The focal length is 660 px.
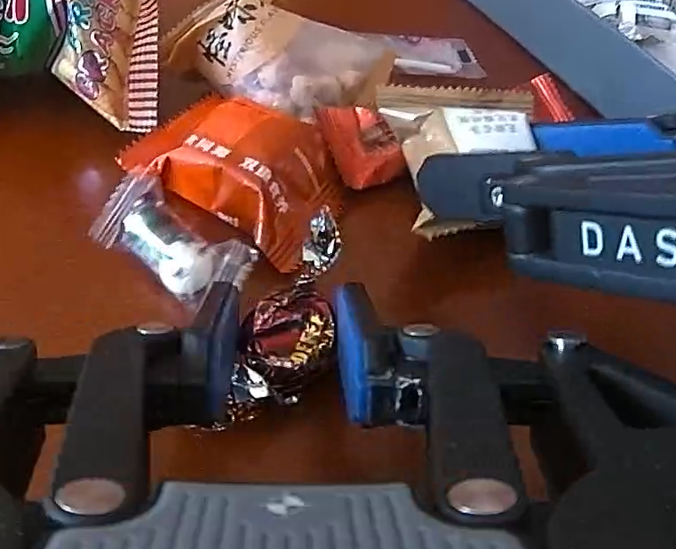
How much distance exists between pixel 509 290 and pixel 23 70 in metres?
0.184

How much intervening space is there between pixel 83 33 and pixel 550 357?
18.2 centimetres

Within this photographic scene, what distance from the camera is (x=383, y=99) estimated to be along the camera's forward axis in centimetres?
23.0

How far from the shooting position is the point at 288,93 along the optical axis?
22.7 cm

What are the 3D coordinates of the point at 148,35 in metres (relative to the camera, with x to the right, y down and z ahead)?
(-0.070, -0.087, 0.225)

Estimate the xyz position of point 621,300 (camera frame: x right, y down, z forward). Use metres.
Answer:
(0.095, 0.012, 0.209)

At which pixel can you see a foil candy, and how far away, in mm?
(282, 352), 155 mm

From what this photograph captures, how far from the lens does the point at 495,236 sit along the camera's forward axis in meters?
0.222

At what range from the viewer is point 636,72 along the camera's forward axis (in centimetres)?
25.6

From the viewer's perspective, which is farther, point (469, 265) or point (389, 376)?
point (469, 265)

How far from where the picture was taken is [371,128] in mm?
228

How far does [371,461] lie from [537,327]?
0.070 m

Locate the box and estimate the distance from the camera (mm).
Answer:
[548,5], 295 mm

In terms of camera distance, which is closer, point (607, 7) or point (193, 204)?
point (193, 204)

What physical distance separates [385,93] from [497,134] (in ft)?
0.164

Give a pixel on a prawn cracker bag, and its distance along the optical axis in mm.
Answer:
[6,14], 194 mm

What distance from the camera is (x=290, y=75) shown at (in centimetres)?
22.6

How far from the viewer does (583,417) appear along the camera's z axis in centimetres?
8.0

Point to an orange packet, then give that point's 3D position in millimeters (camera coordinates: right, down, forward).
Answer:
(246, 165), at (-27, -32, 195)

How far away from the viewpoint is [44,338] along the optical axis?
167 millimetres

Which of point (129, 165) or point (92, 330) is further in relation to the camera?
point (129, 165)
